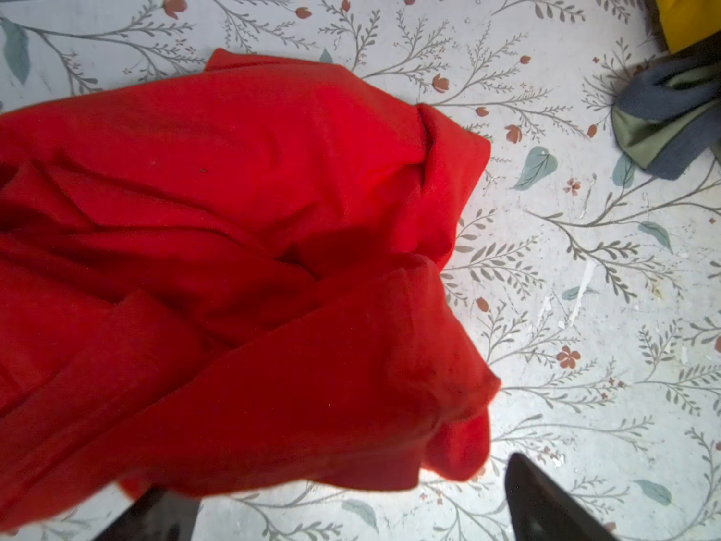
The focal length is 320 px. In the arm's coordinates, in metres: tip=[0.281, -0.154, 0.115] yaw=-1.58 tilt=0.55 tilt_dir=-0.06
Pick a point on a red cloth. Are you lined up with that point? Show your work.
Red cloth: pixel (187, 323)
Where the gripper would land: (343, 393)
Error right in the image ≈ -0.081 m
Error up in the image ≈ 0.040 m
Image right, in the arm's axes = (cos(yaw), sin(yaw)) = (cos(-1.58), sin(-1.58)) = (-0.009, -1.000)
Image up, in the arm's axes = (-sin(yaw), cos(yaw)) = (1.000, -0.009)
Move = error right × image right + error up × image up = -0.081 × (-0.009, -1.000) + 0.040 × (1.000, -0.009) = (0.041, 0.081) m
Goal = tip + move = (0.281, -0.154) + (0.041, 0.081) = (0.322, -0.073) m
Length of the move = √(0.041² + 0.081²) = 0.091 m
Lined up (within 0.02 m)? 0.091 ≥ 0.02, so no
